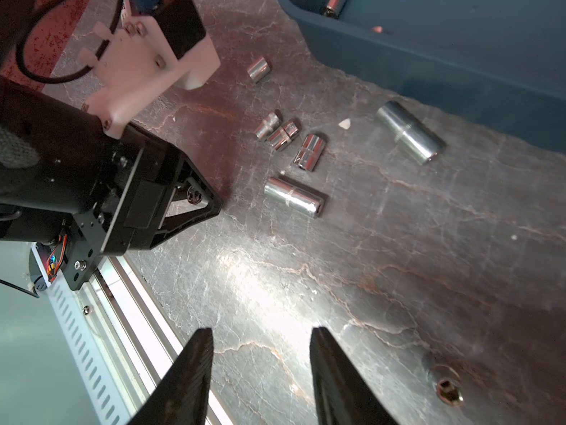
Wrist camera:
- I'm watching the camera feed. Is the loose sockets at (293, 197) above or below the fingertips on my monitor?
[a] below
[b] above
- [b]
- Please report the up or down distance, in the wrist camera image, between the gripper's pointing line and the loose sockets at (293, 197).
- 0.8 cm up
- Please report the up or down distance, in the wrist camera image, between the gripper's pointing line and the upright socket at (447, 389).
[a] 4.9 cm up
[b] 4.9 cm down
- [b]
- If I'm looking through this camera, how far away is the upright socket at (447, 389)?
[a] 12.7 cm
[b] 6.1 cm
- [a]
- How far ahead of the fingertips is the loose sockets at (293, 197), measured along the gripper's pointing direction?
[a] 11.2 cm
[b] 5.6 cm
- [a]
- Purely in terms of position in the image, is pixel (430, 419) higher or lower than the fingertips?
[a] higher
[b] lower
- [b]
